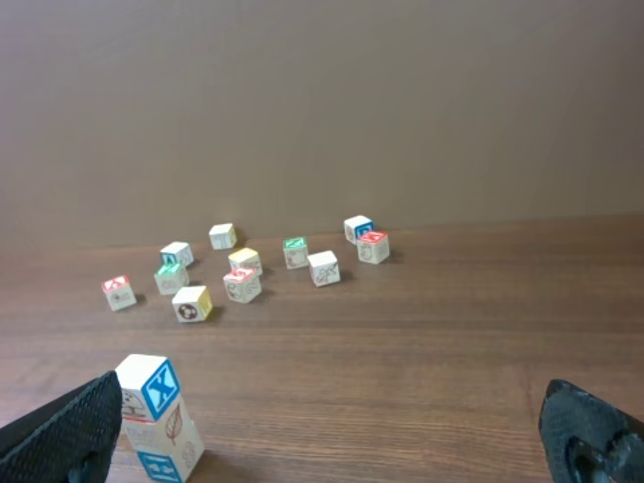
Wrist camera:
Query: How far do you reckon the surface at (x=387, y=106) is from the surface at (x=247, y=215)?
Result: 0.264 m
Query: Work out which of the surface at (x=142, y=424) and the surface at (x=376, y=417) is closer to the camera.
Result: The surface at (x=142, y=424)
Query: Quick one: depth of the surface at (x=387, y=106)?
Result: 0.562 m
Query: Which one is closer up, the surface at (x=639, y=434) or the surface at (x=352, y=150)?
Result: The surface at (x=639, y=434)
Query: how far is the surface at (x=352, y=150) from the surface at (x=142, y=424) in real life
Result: 0.430 m
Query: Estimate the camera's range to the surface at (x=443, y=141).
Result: 0.570 m
